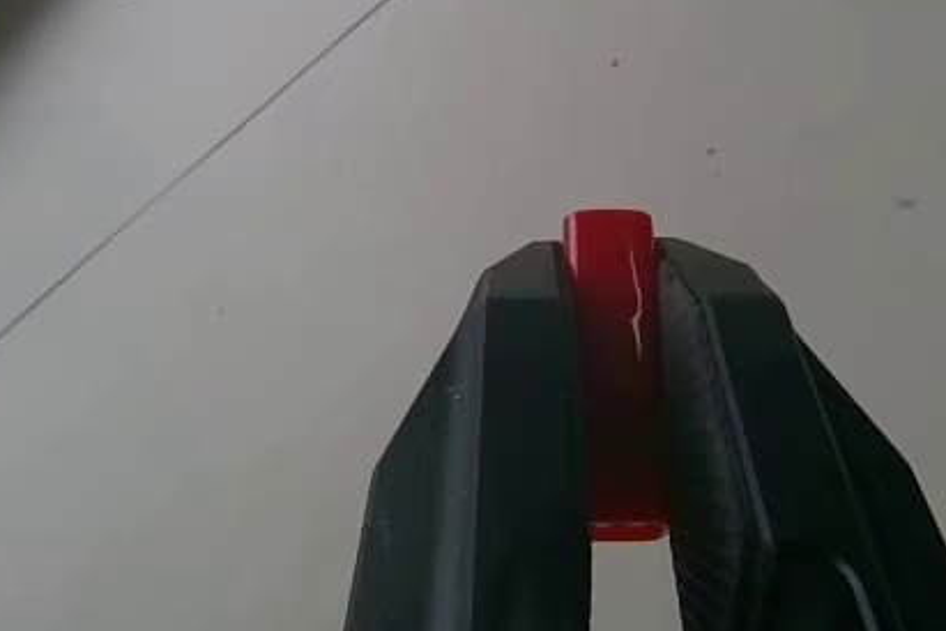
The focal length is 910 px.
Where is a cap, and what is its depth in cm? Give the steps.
Position in the image: (611, 314)
Edges: (609, 209), (621, 541)
Apparent size = √((621 - 609)² + (541 - 209)²) = 332 px
Real size ≈ 3.3 cm
Depth = focal length · real size / apparent size = 910 · 3.3 / 332 = 9.0 cm
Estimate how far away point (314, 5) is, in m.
0.337
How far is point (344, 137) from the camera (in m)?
0.278
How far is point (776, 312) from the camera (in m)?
0.076
